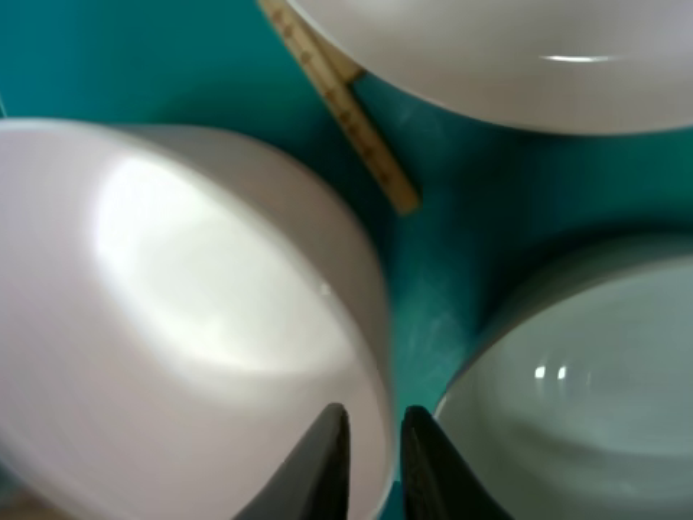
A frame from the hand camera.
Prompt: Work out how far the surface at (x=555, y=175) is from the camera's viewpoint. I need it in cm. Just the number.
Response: 12.3

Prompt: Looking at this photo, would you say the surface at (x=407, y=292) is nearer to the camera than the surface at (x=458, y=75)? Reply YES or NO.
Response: NO

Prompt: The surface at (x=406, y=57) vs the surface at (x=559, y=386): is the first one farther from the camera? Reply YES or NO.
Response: NO

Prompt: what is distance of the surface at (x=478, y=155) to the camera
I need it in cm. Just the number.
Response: 12.7

